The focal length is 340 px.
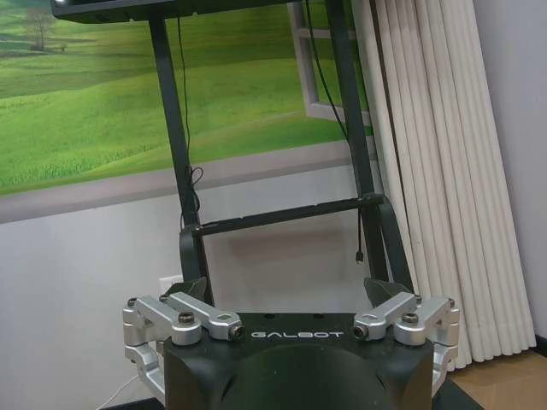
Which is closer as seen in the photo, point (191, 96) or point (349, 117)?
point (349, 117)

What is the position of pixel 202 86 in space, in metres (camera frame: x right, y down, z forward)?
(-0.214, -0.389, 1.070)

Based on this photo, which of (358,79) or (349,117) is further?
(358,79)

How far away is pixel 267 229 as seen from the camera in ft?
3.61

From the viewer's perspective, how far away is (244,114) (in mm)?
1087

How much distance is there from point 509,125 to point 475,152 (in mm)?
132

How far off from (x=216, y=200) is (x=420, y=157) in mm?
645

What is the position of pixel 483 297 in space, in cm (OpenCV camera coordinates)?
(66.1, 27.7, 102.1)

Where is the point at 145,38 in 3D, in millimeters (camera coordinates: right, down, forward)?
(-389, -537, 1049)

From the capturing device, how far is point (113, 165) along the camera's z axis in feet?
3.43

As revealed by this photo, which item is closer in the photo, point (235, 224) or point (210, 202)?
point (235, 224)

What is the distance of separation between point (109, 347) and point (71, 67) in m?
0.89

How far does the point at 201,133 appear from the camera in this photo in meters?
1.07

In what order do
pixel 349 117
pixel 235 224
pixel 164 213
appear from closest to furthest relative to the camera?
pixel 235 224, pixel 349 117, pixel 164 213

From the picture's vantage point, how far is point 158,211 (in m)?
1.06

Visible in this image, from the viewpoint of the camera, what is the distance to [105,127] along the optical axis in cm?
104.2

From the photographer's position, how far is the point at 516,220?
1051 millimetres

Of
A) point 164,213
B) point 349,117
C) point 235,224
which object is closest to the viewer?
point 235,224

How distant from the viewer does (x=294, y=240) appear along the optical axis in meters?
1.11

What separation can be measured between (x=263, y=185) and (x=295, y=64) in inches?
16.34

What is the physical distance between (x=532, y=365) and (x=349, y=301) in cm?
56.3

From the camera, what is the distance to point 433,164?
3.311 feet

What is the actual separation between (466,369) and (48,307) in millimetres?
1317
